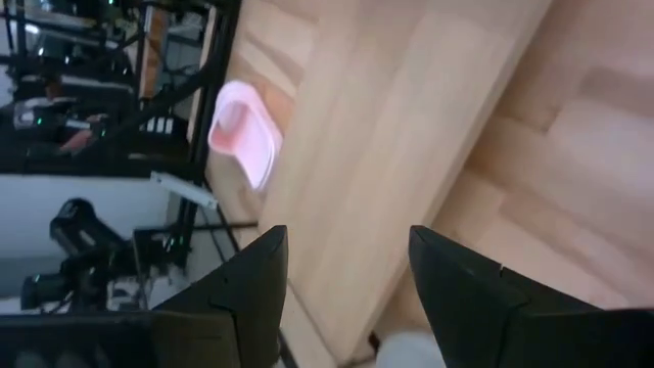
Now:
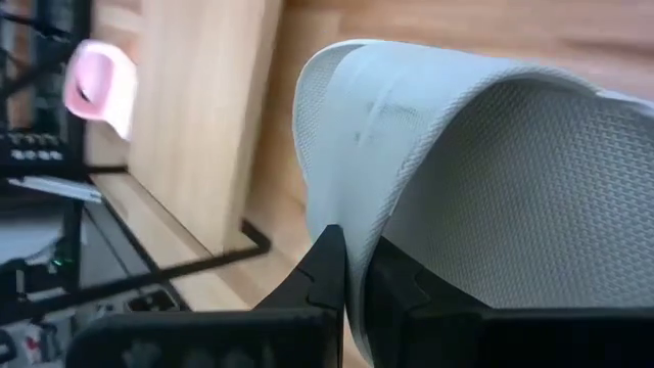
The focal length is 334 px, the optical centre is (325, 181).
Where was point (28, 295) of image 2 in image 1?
[149, 267]
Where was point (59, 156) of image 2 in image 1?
[186, 159]
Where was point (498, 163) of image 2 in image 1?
out of view
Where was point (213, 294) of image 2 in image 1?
[315, 355]
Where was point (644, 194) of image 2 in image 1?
out of view
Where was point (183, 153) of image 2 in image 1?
[319, 255]
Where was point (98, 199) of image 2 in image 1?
[213, 206]
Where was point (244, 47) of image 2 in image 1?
[406, 212]
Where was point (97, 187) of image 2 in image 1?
[214, 196]
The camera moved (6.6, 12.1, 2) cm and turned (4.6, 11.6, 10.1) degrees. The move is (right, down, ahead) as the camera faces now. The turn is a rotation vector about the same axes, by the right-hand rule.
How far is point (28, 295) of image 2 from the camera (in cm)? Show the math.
Match in image 1: (149, 267)
Lens distortion: small
Corrected for the turn = (149, 267) rotated by (-4.6, -11.6, -10.1) degrees = (69, 352)
Shift in y = 352 − 295 = 57 px
Pixels from centre = 352 − 181 = 171 px
Depth = (focal length × move down − pixels from centre × move ahead) ÷ shift = (334 × 12.1 − 171 × 2) ÷ 57 = (4041.4 − 342) ÷ 57 = 3699.4 ÷ 57 = 64.9 cm
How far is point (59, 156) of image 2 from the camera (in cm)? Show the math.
Match in image 1: (186, 159)
Lens distortion: small
Corrected for the turn = (186, 159) rotated by (-4.6, -11.6, -10.1) degrees = (99, 219)
Shift in y = 219 − 156 = 63 px
Pixels from centre = 219 − 181 = 38 px
Depth = (focal length × move down − pixels from centre × move ahead) ÷ shift = (334 × 12.1 − 38 × 2) ÷ 63 = (4041.4 − 76) ÷ 63 = 3965.4 ÷ 63 = 62.9 cm
